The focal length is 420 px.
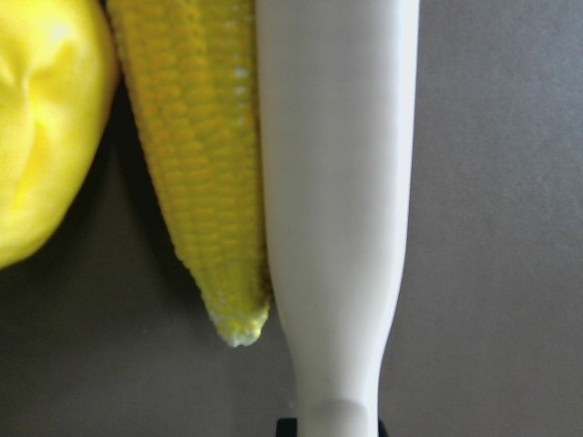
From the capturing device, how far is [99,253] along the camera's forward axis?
157 millimetres

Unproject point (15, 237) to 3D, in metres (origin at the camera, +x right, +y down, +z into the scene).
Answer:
(-0.074, 0.005, 0.113)

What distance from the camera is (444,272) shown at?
175mm

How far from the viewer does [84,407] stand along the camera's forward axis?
167 millimetres

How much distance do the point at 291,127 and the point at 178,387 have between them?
123mm

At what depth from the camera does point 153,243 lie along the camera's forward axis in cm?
15.9

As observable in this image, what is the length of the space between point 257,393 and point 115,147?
11.2cm

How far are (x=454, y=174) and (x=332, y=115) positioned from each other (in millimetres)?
89

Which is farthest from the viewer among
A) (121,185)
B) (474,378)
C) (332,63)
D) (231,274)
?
(474,378)

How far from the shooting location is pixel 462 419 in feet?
0.618

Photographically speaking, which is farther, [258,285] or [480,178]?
[480,178]

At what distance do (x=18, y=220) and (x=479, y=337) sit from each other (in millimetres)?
176

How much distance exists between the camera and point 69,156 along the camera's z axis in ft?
0.378

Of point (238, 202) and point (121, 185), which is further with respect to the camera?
point (121, 185)

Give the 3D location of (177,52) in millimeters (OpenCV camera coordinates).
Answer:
(-30, -42, 108)

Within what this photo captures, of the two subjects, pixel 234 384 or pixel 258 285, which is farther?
pixel 234 384

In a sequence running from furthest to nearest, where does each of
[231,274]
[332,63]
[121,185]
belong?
[121,185] > [231,274] > [332,63]

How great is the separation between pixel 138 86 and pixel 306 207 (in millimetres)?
57

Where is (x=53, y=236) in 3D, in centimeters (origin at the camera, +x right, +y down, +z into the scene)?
(-8.8, 0.7, 15.4)

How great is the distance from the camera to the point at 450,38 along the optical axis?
6.20 inches

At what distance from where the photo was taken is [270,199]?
4.28 inches

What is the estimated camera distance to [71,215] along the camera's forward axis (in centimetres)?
15.4

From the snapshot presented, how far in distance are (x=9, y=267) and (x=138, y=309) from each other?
4.8cm
